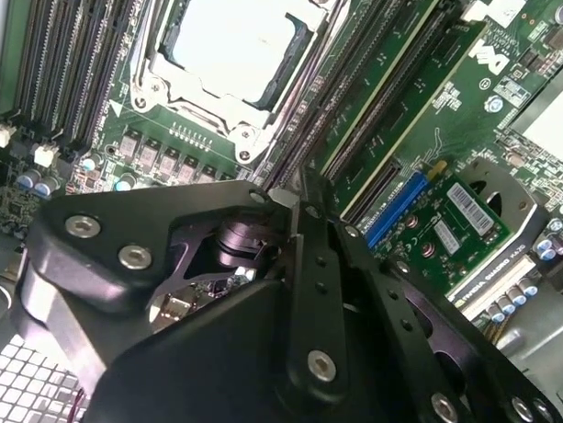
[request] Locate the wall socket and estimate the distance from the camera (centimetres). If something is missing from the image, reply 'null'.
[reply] null
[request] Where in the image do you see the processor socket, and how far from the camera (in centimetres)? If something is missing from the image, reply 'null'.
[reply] column 235, row 44, 15cm
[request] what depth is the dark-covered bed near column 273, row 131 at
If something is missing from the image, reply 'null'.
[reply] null
